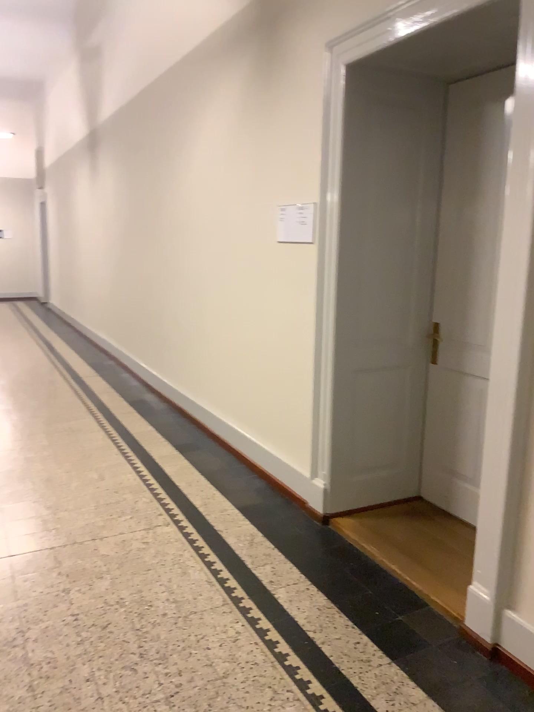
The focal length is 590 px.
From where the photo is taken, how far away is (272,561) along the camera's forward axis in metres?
2.84

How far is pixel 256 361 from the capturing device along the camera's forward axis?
3.86 metres

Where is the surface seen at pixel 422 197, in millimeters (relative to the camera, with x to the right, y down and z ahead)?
(854, -821, 3223)

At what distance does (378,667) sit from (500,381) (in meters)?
1.12

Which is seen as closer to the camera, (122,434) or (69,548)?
(69,548)

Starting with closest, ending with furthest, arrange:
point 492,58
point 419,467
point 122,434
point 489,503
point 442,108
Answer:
point 489,503
point 492,58
point 442,108
point 419,467
point 122,434

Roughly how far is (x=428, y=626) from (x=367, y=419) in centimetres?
118

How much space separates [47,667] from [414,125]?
296 cm

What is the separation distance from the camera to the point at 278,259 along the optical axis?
3.55 meters

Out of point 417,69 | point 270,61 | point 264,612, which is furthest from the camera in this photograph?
point 270,61

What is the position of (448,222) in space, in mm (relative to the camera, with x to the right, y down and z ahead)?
(967, -668, 3146)

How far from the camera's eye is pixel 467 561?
2.80 meters

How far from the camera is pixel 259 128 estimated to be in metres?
3.72

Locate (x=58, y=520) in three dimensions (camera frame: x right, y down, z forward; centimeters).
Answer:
(-113, 94, 323)

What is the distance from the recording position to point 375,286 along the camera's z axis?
317 cm

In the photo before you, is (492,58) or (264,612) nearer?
(264,612)

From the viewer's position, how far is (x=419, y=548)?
2.93 meters

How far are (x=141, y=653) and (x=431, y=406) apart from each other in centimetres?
197

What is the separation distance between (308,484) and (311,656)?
3.83 ft

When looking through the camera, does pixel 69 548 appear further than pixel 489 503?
Yes

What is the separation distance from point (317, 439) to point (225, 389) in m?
1.28

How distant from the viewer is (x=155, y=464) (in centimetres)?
405

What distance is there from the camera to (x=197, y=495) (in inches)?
141
